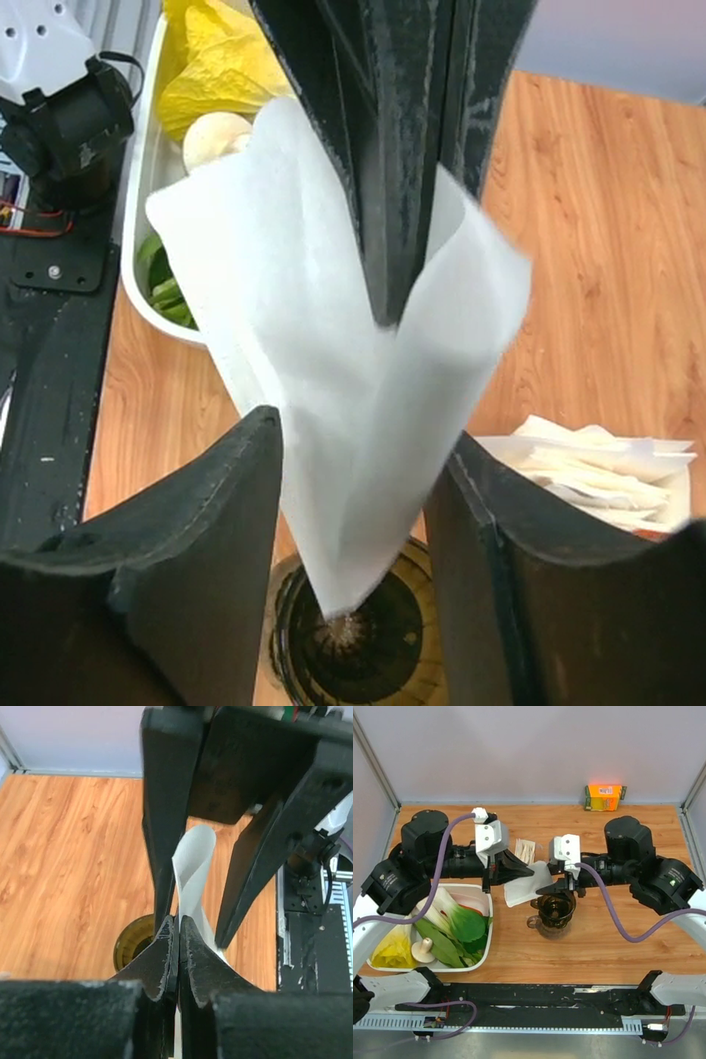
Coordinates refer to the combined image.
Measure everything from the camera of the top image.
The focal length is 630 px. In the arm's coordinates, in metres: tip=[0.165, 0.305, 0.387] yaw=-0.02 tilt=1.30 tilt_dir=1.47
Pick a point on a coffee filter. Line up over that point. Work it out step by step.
Coffee filter: pixel (328, 340)
Spot straight below the gripper: (330, 425)
Error right in the image ≈ -0.006 m
Error up in the image ≈ 0.010 m
Image right, in the arm's axes = (cos(yaw), sin(yaw)) = (cos(-0.02), sin(-0.02)) = (1.000, -0.020)
Image up, in the arm's axes = (-sin(yaw), cos(yaw)) = (0.020, 1.000)
Move = error right × image right + error up × image up = -0.006 × (1.000, -0.020) + 0.010 × (0.020, 1.000) = (-0.006, 0.010) m
New position = tip + move = (0.165, 0.305) + (-0.006, 0.010) = (0.159, 0.315) m
Distance to move = √((-0.006)² + 0.010²) = 0.012 m
Lined up to begin with (within 0.02 m)? 0.012 < 0.02, so yes
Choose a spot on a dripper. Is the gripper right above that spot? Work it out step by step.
Dripper: pixel (364, 662)
Spot straight below the gripper: (330, 425)
Error right in the image ≈ 0.084 m
Error up in the image ≈ -0.063 m
Image right, in the arm's axes = (cos(yaw), sin(yaw)) = (cos(-0.02), sin(-0.02)) = (1.000, -0.020)
Image up, in the arm's axes = (-sin(yaw), cos(yaw)) = (0.020, 1.000)
Move = error right × image right + error up × image up = 0.084 × (1.000, -0.020) + (-0.063) × (0.020, 1.000) = (0.083, -0.065) m
New position = tip + move = (0.165, 0.305) + (0.083, -0.065) = (0.248, 0.240) m
Distance to move = √(0.083² + (-0.065)²) = 0.105 m
Lined up (within 0.02 m)? 0.105 ≥ 0.02, so no
